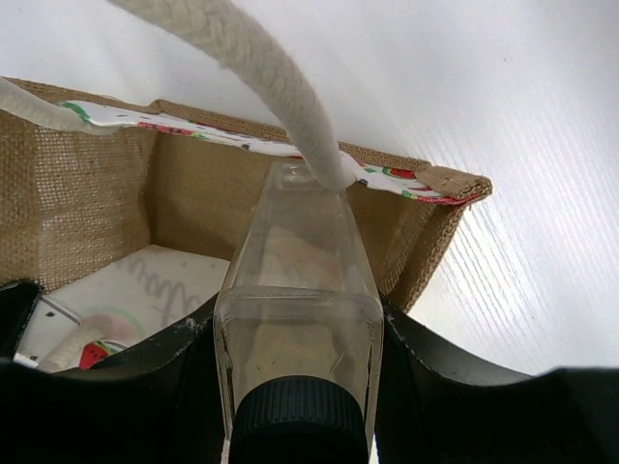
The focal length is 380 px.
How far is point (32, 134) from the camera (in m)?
0.180
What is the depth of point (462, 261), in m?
0.283
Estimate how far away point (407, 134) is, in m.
0.275
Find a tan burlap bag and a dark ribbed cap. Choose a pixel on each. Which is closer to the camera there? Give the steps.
Tan burlap bag: pixel (87, 200), depth ≈ 22.4 cm
Dark ribbed cap: pixel (300, 420), depth ≈ 8.1 cm
Depths: 8.1 < 22.4
Closer to the camera: dark ribbed cap
